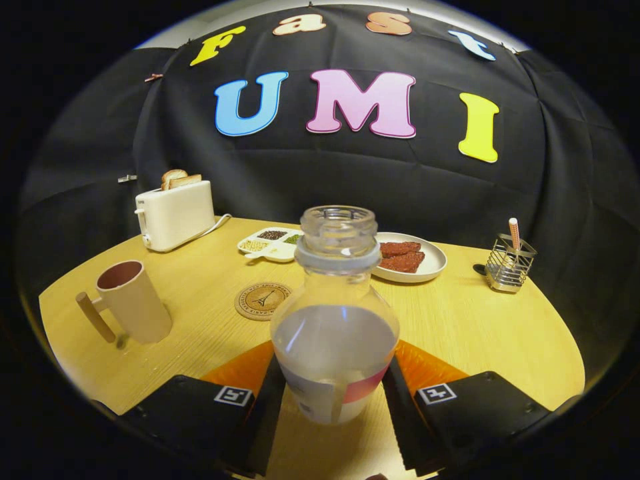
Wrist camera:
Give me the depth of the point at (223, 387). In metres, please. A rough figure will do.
0.07 metres
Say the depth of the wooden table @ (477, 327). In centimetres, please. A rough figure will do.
22 centimetres
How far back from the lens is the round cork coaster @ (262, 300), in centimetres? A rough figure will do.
29 centimetres
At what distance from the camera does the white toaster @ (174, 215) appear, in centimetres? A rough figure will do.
44 centimetres
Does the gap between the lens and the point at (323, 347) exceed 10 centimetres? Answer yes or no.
no
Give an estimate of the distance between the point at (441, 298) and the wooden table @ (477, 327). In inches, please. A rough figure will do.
3 inches
